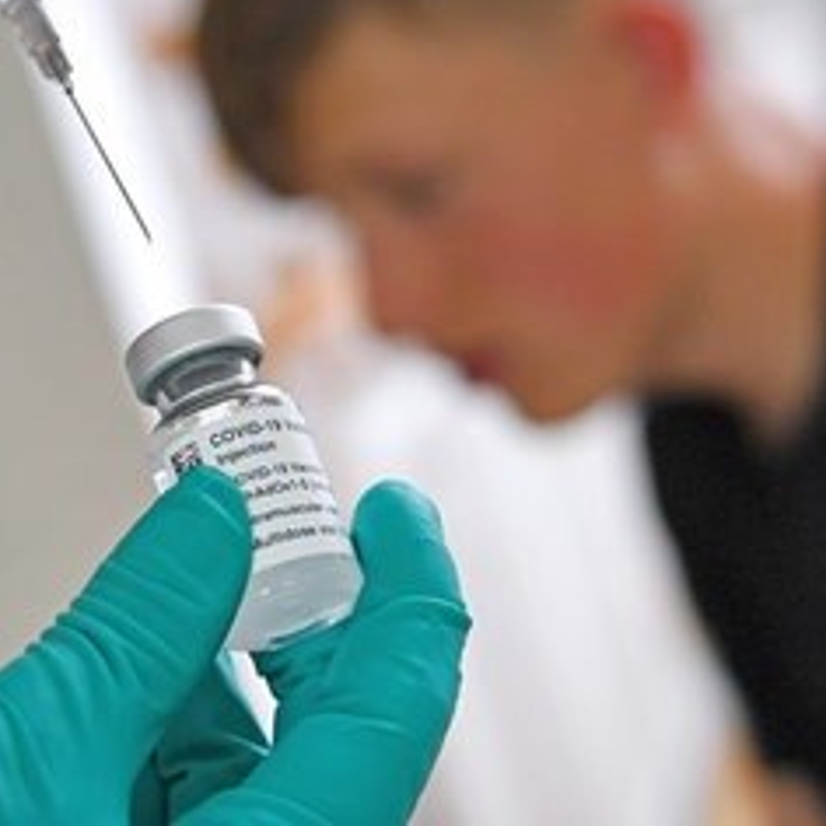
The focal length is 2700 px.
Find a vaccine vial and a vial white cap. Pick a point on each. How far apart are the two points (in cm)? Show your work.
Vaccine vial: at (250, 456), depth: about 38.7 cm
Vial white cap: at (190, 344), depth: about 38.1 cm
Gap across the image: about 1.8 cm
Depth gap = 38.7 - 38.1 = 0.6 cm
Straight-line distance = sqrt(gap across the image^2 + depth gap^2) = sqrt(1.8^2 + 0.6^2) = 1.9 cm
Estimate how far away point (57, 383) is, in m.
0.52
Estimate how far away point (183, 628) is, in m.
0.39
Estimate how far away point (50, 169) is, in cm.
51.9
